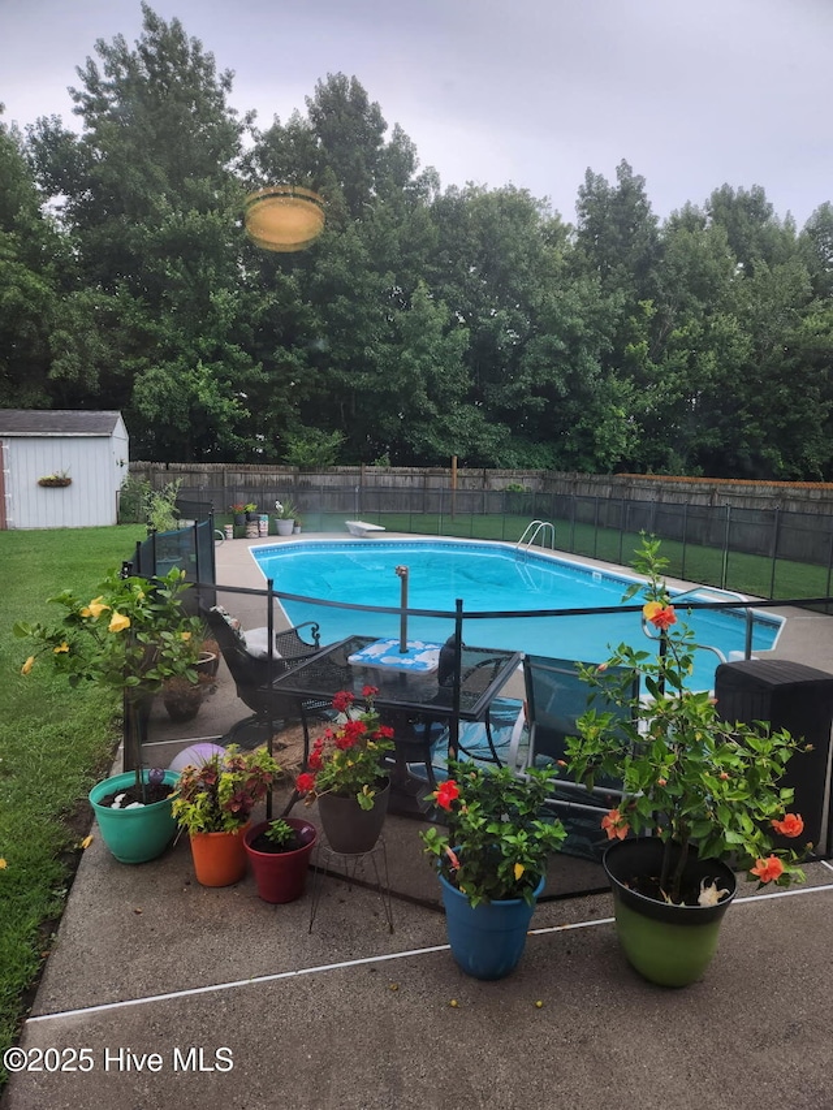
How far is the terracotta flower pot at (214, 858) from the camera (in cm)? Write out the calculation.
Edge pixels: (218, 832), (218, 888)
Actual size ≈ 22.6 cm
Size in pixels = 888 − 832 = 56 px
Focal length ≈ 670 px
Depth = focal length × actual size / size in pixels = 670 × 22.6 / 56 = 270.4 cm
